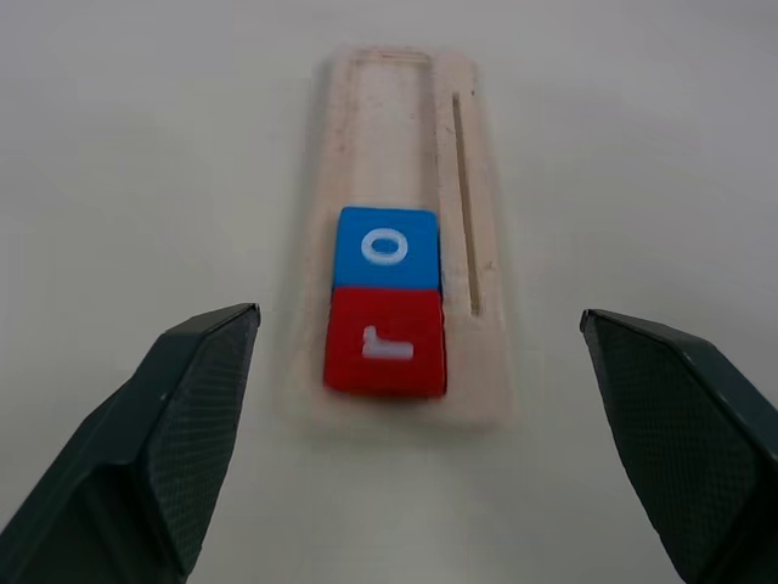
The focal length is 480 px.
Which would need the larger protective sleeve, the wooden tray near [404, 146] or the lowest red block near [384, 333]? The wooden tray.
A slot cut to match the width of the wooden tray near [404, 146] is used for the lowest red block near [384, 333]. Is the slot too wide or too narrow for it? Too wide.
